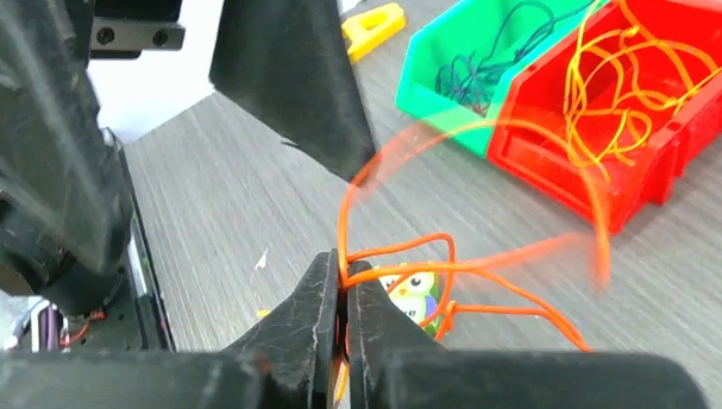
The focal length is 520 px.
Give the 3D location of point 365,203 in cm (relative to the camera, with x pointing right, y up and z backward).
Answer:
(0.4, 0.0, -47.0)

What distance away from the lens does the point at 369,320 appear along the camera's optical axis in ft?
0.314

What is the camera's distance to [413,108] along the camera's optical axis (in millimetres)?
483

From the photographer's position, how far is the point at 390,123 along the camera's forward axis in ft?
1.746

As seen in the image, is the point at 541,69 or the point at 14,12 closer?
the point at 14,12

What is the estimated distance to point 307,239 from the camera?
18.38 inches

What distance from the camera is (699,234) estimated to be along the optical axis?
35.2 centimetres

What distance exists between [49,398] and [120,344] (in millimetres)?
472

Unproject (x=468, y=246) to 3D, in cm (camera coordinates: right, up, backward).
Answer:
(8.4, -3.3, -40.6)

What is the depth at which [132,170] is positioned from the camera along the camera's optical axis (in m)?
0.638

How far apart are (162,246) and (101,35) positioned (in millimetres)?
398

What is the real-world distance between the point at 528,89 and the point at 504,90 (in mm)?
18

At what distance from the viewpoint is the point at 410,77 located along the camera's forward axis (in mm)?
482

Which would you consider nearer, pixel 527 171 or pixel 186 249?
pixel 527 171

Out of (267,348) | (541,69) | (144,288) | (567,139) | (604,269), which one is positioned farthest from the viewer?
(144,288)

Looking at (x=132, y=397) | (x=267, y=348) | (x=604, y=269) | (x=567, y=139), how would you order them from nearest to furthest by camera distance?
(x=132, y=397) < (x=267, y=348) < (x=604, y=269) < (x=567, y=139)

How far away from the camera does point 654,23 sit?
0.413m

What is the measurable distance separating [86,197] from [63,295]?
42.2 cm

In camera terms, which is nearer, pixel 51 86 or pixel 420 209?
pixel 51 86

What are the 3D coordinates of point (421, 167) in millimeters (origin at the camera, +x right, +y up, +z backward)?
(56, 34, -477)

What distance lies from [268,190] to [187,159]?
5.70 inches

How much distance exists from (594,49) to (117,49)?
1.191 ft

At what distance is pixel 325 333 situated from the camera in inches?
3.50
